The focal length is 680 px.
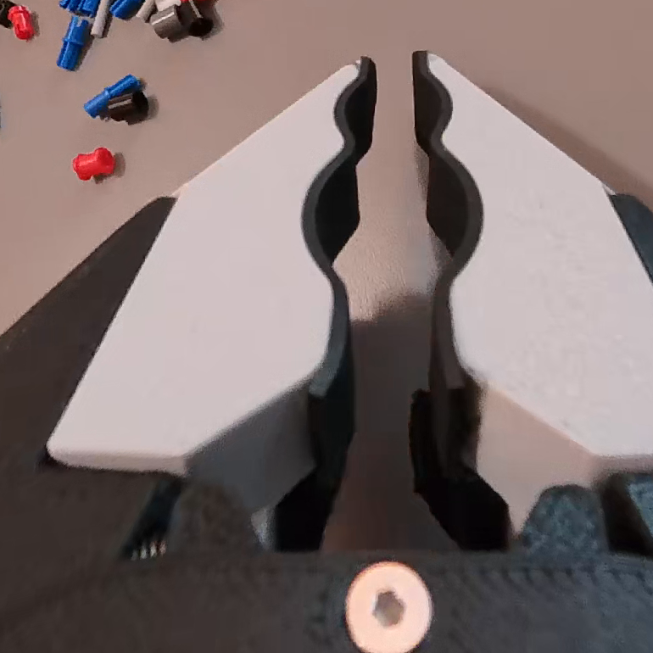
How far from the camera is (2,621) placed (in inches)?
2.32

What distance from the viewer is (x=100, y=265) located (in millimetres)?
88

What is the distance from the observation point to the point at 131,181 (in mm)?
185

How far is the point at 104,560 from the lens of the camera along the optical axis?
65 millimetres

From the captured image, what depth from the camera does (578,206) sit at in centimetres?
8.9

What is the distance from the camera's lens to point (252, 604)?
58 millimetres

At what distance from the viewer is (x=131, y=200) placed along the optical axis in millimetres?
184

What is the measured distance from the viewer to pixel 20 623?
0.192 feet

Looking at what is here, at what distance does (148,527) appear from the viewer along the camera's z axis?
0.223 ft
